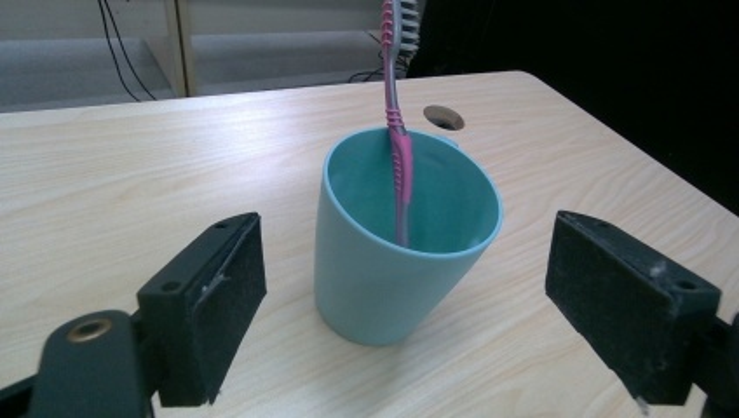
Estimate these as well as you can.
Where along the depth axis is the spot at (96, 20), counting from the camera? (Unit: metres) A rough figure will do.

1.04

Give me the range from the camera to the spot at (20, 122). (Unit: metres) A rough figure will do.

0.28

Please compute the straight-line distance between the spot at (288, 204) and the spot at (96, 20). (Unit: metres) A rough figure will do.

1.15

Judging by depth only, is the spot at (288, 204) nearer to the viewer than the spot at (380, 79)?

yes

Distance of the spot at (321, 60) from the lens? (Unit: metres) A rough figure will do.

1.82

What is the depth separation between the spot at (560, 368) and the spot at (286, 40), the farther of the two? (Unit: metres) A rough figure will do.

1.62

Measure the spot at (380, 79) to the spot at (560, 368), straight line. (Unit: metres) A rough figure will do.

1.80

